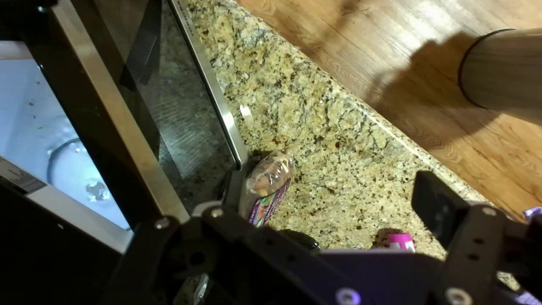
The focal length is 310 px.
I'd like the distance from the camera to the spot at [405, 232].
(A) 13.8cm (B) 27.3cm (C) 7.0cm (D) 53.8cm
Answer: (D) 53.8cm
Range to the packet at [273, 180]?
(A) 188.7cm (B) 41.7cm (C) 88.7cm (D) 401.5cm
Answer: (B) 41.7cm
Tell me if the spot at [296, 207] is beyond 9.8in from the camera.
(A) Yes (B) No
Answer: (A) Yes
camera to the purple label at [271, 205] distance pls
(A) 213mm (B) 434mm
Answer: (B) 434mm
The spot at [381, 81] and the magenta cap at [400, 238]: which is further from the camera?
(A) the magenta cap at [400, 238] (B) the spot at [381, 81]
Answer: (B) the spot at [381, 81]
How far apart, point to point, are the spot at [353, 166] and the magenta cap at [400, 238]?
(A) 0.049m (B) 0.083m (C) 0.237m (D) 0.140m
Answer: (D) 0.140m
